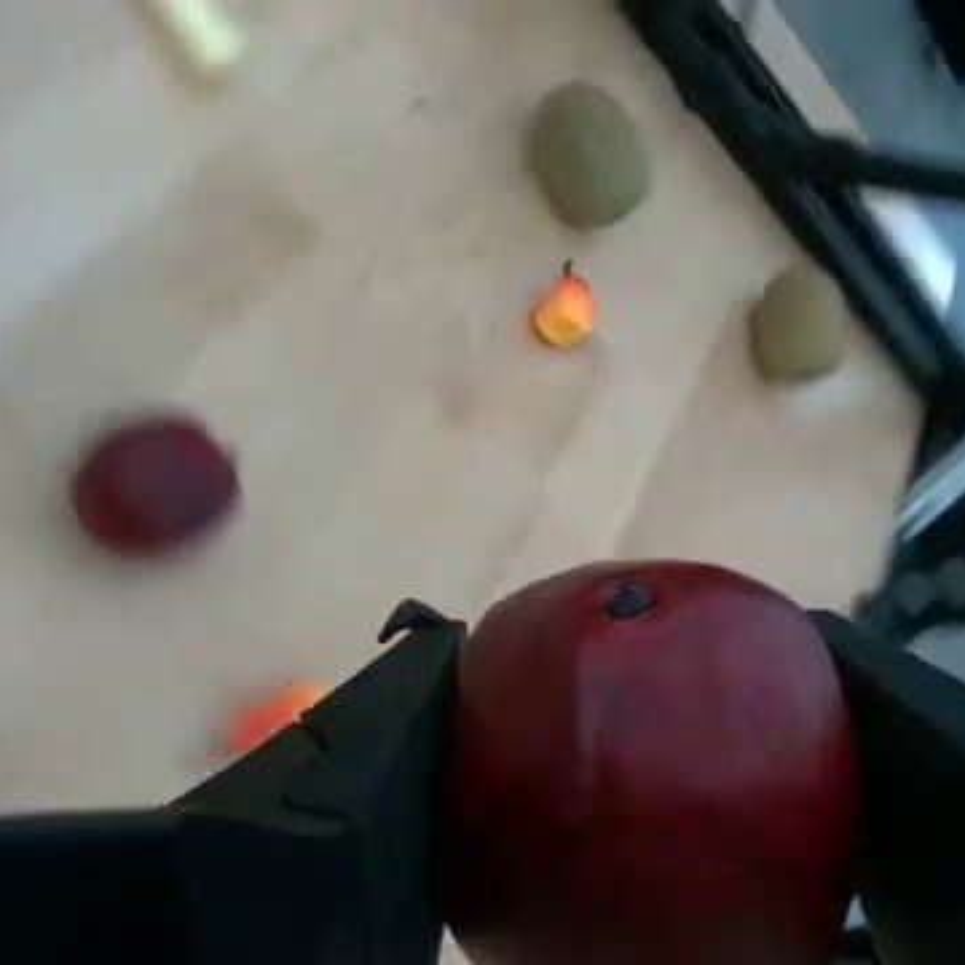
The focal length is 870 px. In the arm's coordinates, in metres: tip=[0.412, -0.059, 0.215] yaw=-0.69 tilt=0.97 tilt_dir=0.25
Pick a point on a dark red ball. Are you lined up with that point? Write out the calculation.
Dark red ball: pixel (650, 746)
Where the gripper would land if it went straight down: (133, 757)
Gap right in the image: about -0.021 m (measured in the arm's xy plane; from this camera angle, the point appears right of the landing spot)
Gap up in the image: about -0.016 m
Image right, in the arm's axes = (cos(yaw), sin(yaw)) = (cos(-0.69), sin(-0.69)) = (0.771, -0.637)
Image up, in the arm's axes = (-sin(yaw), cos(yaw)) = (0.637, 0.771)
Move = gap right * image right + gap up * image up = -0.021 * (0.771, -0.637) + (-0.016) * (0.637, 0.771) = (-0.026, 0.001) m
Goal = tip + move = (0.412, -0.059) + (-0.026, 0.001) = (0.386, -0.058) m
Distance to move = sqrt((-0.026)^2 + 0.001^2) = 0.026 m
Lined up (within 0.02 m)? 0.026 >= 0.02, so no
